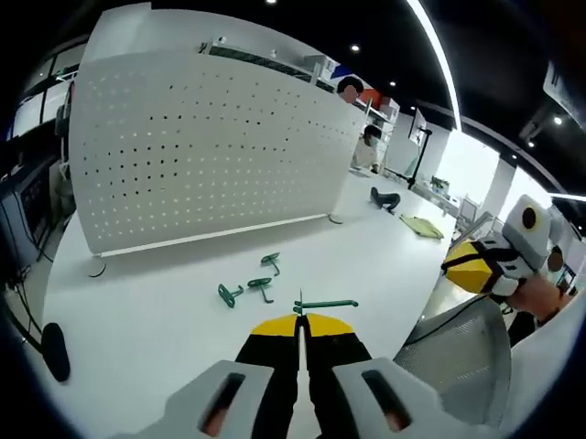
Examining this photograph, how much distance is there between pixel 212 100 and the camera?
0.841ft

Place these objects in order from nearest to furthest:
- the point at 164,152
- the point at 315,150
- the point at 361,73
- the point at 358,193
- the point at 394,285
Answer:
1. the point at 164,152
2. the point at 394,285
3. the point at 315,150
4. the point at 358,193
5. the point at 361,73

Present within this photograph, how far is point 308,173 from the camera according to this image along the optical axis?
49.8 cm

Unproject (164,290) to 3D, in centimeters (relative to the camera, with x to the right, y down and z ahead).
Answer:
(-22.3, 11.1, 25.4)

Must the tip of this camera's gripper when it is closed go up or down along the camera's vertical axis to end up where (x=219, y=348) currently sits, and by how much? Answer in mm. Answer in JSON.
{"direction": "down", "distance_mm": 120}

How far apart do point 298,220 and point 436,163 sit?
5443 millimetres

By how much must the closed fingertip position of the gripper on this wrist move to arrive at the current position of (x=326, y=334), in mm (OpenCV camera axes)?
(15, -2, -50)

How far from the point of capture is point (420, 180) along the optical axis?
10.147 feet

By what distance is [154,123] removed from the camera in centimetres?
21.4

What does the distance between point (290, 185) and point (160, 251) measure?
34.6cm

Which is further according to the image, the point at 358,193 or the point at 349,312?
the point at 358,193

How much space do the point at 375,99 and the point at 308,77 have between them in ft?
8.476

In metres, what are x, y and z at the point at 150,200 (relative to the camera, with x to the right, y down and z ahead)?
(-0.269, -0.043, 0.277)

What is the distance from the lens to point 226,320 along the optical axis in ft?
0.828

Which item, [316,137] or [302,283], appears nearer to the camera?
[302,283]

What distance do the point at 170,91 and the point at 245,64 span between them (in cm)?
13.9

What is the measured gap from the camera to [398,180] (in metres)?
1.992

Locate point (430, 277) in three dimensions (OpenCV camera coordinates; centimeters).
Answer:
(41.3, 16.6, 48.2)

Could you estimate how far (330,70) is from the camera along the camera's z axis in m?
2.314

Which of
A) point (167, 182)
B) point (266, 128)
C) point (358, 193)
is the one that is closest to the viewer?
point (167, 182)

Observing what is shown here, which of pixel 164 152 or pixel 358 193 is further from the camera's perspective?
pixel 358 193

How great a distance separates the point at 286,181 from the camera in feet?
1.535

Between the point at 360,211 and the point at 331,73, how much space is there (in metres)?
2.835

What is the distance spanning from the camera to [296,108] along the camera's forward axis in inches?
14.39

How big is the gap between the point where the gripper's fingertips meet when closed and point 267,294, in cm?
21.4

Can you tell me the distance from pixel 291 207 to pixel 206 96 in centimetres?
35.8

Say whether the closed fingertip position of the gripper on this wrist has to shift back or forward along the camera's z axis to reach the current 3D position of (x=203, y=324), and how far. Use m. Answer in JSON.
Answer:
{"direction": "forward", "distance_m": 0.109}
